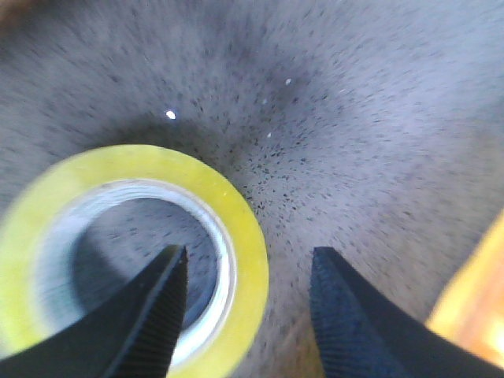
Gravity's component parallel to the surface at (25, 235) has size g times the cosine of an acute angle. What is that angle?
86°.

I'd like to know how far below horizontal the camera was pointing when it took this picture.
77°.

